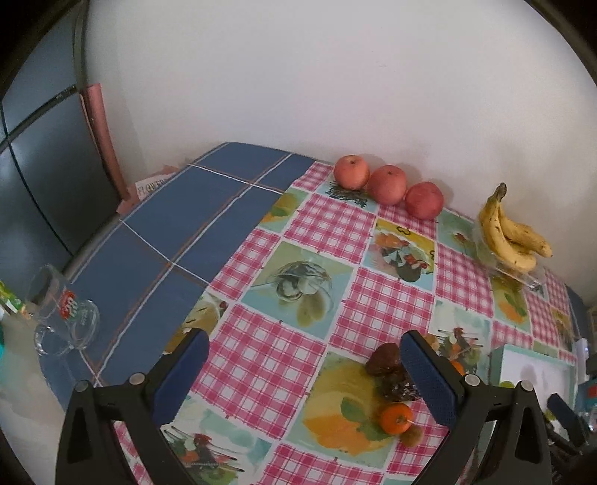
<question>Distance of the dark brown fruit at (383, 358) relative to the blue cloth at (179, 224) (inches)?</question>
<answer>around 14.8in</answer>
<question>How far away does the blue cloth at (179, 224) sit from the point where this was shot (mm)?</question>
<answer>around 361mm</answer>
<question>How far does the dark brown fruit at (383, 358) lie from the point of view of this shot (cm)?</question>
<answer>around 22.2cm</answer>
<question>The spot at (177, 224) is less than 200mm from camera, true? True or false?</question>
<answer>false</answer>
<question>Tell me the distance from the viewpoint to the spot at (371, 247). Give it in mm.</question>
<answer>around 342mm</answer>
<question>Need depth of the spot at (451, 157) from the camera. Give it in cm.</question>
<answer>around 36.4cm</answer>
